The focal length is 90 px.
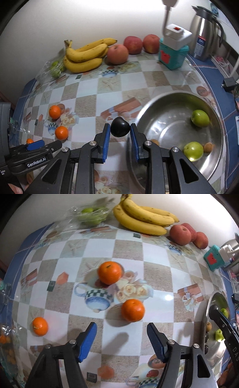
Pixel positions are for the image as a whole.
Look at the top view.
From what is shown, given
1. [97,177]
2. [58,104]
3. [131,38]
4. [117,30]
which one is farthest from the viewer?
[117,30]

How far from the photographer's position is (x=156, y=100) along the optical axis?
0.556 feet

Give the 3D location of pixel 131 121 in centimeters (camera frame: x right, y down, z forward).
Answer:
(2.6, 4.0, 19.0)

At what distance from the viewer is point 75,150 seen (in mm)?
70

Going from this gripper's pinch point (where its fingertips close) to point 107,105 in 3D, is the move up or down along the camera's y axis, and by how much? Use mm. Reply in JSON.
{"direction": "up", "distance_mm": 29}

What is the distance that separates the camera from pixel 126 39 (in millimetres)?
278

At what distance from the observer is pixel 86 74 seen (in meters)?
0.289

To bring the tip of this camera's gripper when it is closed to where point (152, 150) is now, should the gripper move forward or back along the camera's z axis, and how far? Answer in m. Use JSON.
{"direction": "back", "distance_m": 0.064}

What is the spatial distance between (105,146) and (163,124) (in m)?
0.145

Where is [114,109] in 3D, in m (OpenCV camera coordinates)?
(-0.009, 0.015, 0.209)

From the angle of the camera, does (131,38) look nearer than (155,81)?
No

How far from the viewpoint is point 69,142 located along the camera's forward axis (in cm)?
18.5

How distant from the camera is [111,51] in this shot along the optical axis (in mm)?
253

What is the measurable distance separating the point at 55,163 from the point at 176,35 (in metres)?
0.281

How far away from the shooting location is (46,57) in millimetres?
343

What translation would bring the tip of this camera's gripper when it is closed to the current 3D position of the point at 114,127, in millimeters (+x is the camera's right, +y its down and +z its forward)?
(-6, -4, -9)

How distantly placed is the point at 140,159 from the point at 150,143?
20 mm

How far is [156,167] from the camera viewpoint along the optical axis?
4.6 centimetres

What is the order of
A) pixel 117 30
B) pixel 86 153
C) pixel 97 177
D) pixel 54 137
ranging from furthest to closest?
pixel 117 30, pixel 54 137, pixel 97 177, pixel 86 153

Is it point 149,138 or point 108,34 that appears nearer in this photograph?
point 149,138

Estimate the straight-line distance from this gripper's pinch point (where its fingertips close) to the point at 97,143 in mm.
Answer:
57

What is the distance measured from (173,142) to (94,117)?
0.603 feet

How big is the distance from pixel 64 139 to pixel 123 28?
0.434 metres

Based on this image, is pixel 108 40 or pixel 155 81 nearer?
pixel 155 81

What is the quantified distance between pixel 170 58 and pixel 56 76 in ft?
1.405

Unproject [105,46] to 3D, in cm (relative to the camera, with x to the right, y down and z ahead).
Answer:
(-4.6, -18.9, 26.4)

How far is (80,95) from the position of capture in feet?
0.809
